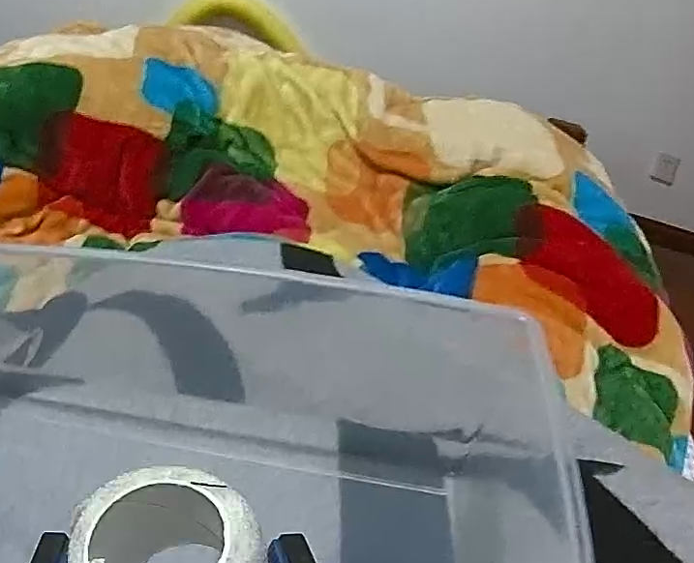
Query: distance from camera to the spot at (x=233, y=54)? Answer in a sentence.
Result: Seen from the camera, the spot at (x=233, y=54) lies at a depth of 741 mm.
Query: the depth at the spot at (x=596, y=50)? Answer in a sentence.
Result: The scene depth at the spot at (x=596, y=50) is 1487 mm.
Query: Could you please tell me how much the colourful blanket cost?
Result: Sorry, I can't tell its price.
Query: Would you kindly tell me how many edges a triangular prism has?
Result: A triangular prism has nine edges.
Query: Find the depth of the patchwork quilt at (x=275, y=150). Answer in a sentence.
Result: The depth of the patchwork quilt at (x=275, y=150) is 713 mm.
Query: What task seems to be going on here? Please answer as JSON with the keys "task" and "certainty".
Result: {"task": "handling a hollow white round object near a clear plastic container, perhaps to place it inside or take it out", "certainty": "moderate"}
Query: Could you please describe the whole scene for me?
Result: A round, hollow white object sits between two dark gripper tips at the bottom of the view, with a clear plastic container just beyond it. Behind that are grey fabric with dark shapes and a plush blanket in many bright colours. A plain pale wall with an outlet or switch plate and a curved yellow object are in the background.
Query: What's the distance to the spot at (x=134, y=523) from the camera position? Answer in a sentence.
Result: The spot at (x=134, y=523) is at a depth of 104 mm.
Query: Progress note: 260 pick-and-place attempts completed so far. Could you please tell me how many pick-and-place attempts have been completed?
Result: So far, 260 pick-and-place attempts have been completed.
